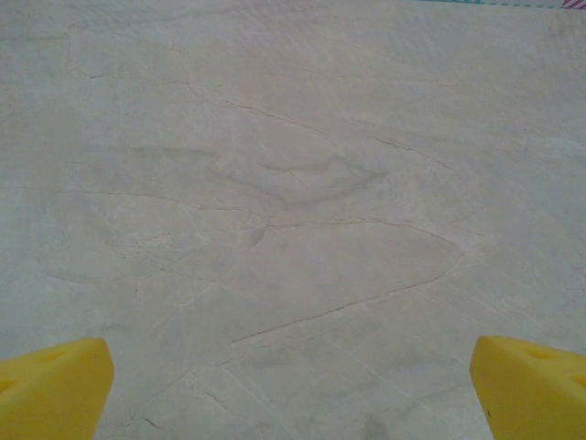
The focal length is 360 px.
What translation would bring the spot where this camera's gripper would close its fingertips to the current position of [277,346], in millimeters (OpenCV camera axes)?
(-5, 16, 54)

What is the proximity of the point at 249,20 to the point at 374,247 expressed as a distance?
0.792ft

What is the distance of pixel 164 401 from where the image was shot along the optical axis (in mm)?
133

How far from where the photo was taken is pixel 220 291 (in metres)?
0.160

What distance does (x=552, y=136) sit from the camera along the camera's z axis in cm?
23.5

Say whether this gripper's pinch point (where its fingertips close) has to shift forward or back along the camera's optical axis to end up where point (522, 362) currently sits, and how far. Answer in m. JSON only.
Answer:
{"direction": "back", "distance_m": 0.018}

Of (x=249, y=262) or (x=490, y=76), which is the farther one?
(x=490, y=76)

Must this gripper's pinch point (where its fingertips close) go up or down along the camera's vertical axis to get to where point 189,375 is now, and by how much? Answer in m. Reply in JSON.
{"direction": "down", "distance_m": 0.025}

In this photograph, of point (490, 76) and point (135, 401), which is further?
point (490, 76)

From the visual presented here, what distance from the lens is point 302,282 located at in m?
0.164

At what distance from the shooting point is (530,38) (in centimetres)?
31.5

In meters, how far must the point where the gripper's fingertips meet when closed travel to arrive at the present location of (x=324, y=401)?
0.056

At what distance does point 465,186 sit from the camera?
0.205 m

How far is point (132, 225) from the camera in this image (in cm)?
17.8

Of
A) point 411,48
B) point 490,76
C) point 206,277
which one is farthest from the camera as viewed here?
point 411,48

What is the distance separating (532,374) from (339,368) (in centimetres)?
8.2

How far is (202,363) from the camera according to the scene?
0.142m

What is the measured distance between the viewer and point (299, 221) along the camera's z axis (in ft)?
0.606

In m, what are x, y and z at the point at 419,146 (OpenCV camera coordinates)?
(0.082, -0.047, 0.223)

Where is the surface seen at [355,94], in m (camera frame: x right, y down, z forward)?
(0.048, -0.089, 0.252)

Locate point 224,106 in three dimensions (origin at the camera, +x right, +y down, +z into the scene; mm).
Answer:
(-42, -76, 237)

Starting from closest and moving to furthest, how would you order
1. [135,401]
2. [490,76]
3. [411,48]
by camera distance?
[135,401], [490,76], [411,48]

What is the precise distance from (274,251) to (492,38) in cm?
29.1

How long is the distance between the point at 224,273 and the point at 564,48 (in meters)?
0.349

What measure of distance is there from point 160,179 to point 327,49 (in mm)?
178

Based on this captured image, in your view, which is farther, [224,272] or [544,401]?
[224,272]

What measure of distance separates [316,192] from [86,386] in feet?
0.461
